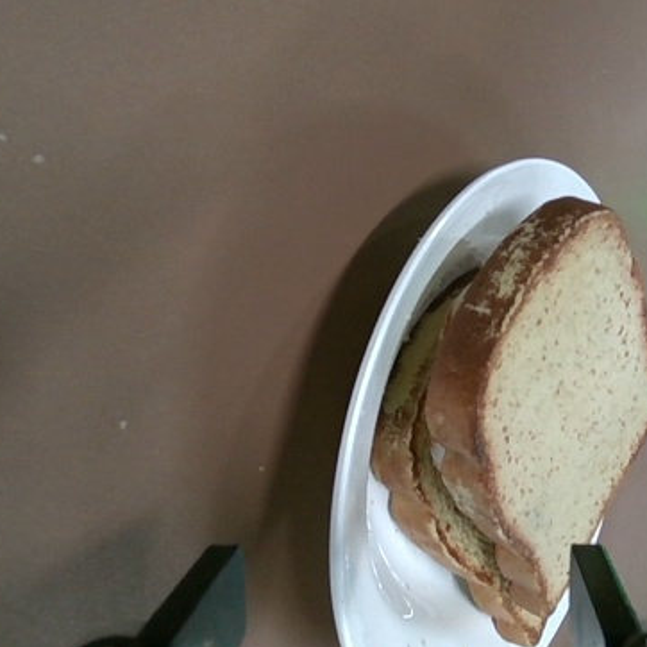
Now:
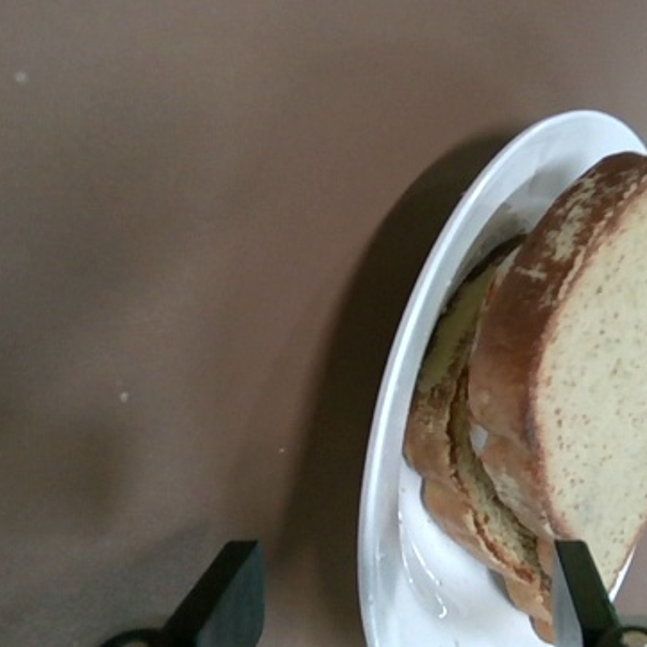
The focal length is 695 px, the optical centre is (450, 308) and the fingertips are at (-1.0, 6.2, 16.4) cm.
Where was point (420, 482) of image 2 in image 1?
[387, 495]
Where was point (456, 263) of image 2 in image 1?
[416, 297]
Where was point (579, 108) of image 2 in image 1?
[528, 155]
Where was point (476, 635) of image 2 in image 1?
[441, 634]
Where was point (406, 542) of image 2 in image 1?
[375, 549]
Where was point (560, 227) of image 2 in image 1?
[503, 268]
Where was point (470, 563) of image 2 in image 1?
[436, 569]
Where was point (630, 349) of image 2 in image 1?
[571, 371]
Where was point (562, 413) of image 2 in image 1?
[509, 430]
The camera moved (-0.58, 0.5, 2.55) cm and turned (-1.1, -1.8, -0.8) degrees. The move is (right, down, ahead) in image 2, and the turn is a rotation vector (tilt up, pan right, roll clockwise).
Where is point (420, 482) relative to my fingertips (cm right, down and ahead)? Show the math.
In image 1: (387, 495)
Lens distortion: small
Without the rotation = (387, 495) rotated by (1.1, 1.8, 0.8) degrees = (407, 480)
Disparity in x = 407 − 420 = -13 px
Pixels from centre = 407 − 450 = -43 px
Depth = (focal length × move right − pixels from centre × move ahead) ÷ disparity = (695 × (-0.58) − (-43) × 2.55) ÷ (-13) = (-403.1 − (-109.65)) ÷ (-13) = -293.45 ÷ (-13) = 22.6 cm
Right of the camera = (x − centre x) × depth ÷ focal length = (420 − 450) × 22.6 ÷ 695 = -1.0 cm
Down from the camera = (y − centre y) × depth ÷ focal length = (482 − 308) × 22.6 ÷ 695 = 5.7 cm
From the fingertips = (right, down, depth) − fingertips = (-1.0, 5.7, 22.6) − (-1.0, 6.2, 16.4) = (0.0, -0.5, 6.2) cm
Would the fingertips close on that exact spot? no
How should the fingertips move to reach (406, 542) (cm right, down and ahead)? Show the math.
In image 1: (375, 549)
Lens distortion: small
Without the rotation = (375, 549) rotated by (1.1, 1.8, 0.8) degrees = (394, 533)
Disparity in x = 394 − 406 = -12 px
Pixels from centre = 394 − 450 = -56 px
Depth = (focal length × move right − pixels from centre × move ahead) ÷ disparity = (695 × (-0.58) − (-56) × 2.55) ÷ (-12) = (-403.1 − (-142.8)) ÷ (-12) = -260.3 ÷ (-12) = 21.7 cm
Right of the camera = (x − centre x) × depth ÷ focal length = (406 − 450) × 21.7 ÷ 695 = -1.4 cm
Down from the camera = (y − centre y) × depth ÷ focal length = (542 − 308) × 21.7 ÷ 695 = 7.3 cm
From the fingertips = (right, down, depth) − fingertips = (-1.4, 7.3, 21.7) − (-1.0, 6.2, 16.4) = (-0.4, 1.1, 5.3) cm
Would the fingertips close on that exact spot? no
